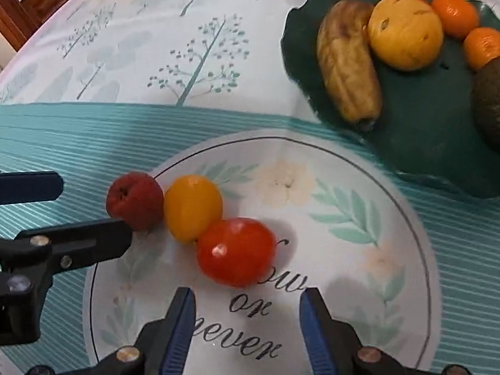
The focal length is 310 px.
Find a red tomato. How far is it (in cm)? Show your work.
Pixel: (236, 249)
Endpoints: (196, 252), (274, 252)
Apparent size = 274 - 196 = 78 px
Actual size ~ 3.6 cm
Depth = focal length * actual size / apparent size = 310 * 3.6 / 78 = 14.3 cm
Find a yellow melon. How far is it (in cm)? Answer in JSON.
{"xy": [403, 28], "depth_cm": 14.5}
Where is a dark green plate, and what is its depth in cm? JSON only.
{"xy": [423, 135], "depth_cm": 15.9}
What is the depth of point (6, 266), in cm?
7.8
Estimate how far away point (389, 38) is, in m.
0.15
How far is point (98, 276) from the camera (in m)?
0.17
